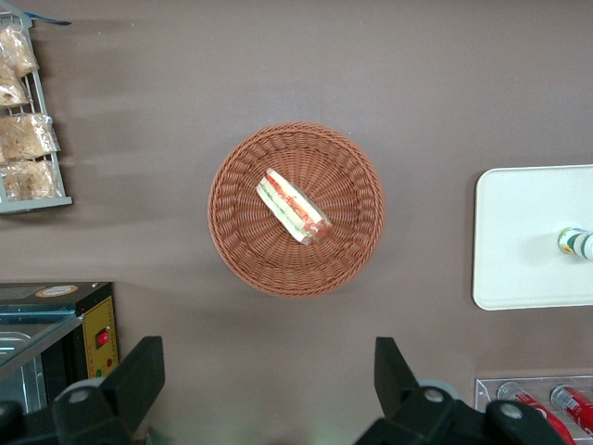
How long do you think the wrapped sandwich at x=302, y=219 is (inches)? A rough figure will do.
I'd guess 5 inches.
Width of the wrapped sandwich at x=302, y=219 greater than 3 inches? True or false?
False
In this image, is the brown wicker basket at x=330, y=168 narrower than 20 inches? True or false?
True
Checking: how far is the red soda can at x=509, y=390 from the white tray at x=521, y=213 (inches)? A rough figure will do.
Roughly 14 inches.
